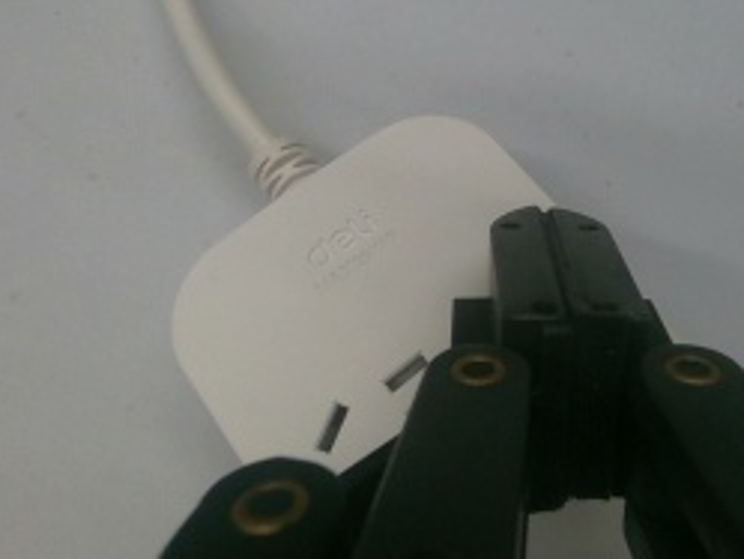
length (the power strip at (333, 297)) = 7 centimetres
the power strip at (333, 297) range from camera = 11 centimetres
